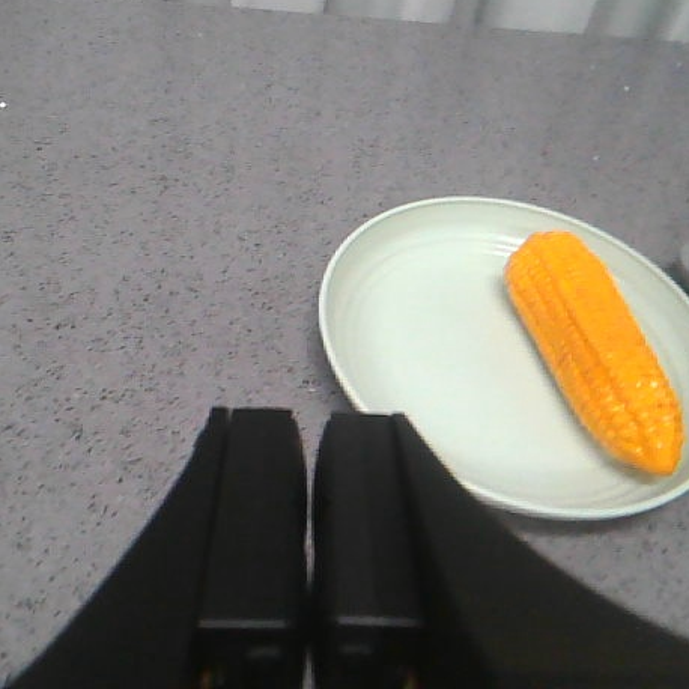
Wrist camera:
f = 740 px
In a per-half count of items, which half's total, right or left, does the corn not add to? left
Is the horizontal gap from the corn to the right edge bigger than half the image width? no
